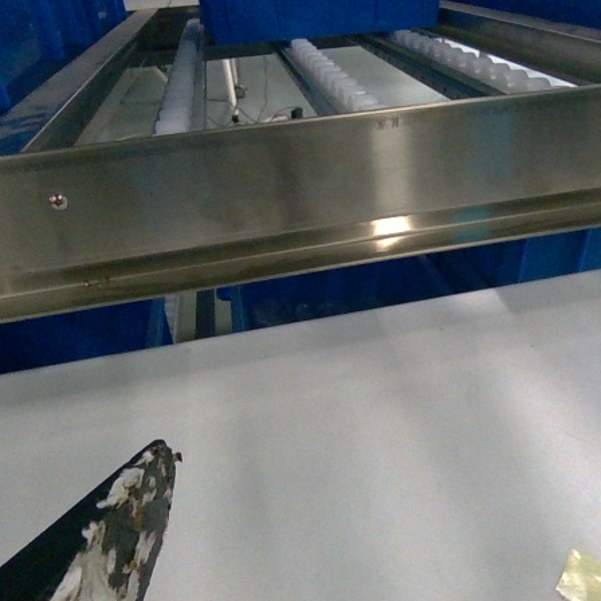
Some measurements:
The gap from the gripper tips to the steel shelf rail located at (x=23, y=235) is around 29 centimeters.
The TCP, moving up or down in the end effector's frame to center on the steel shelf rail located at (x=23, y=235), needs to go 4 centimeters down.
